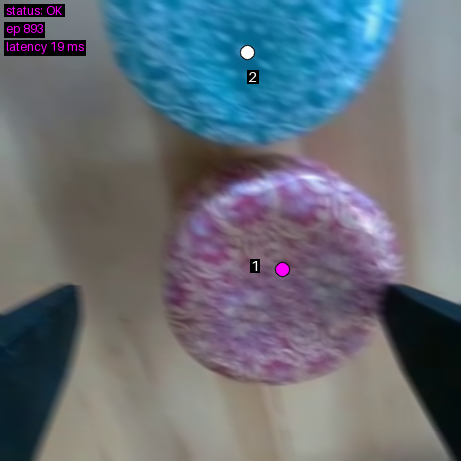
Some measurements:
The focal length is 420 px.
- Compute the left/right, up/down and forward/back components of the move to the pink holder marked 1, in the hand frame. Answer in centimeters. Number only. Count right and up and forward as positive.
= (1.0, 0.8, 0.1)
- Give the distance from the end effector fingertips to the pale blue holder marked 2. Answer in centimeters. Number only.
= 5.9
